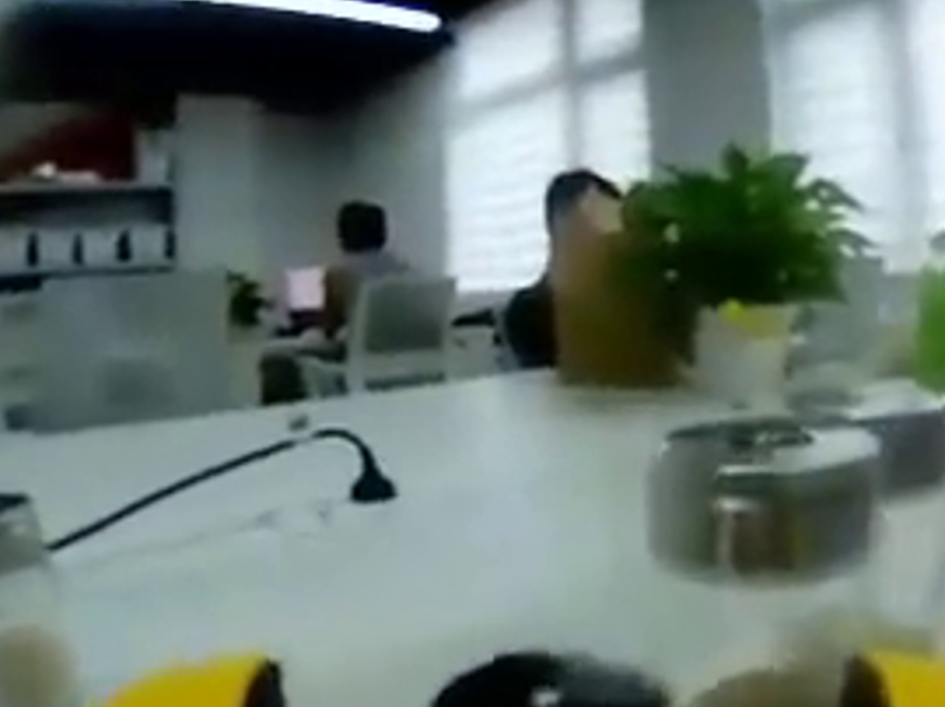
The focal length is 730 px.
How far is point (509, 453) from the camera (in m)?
0.71
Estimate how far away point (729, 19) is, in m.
2.84
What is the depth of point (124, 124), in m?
4.22
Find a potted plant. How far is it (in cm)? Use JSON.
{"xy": [747, 239], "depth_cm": 97.8}
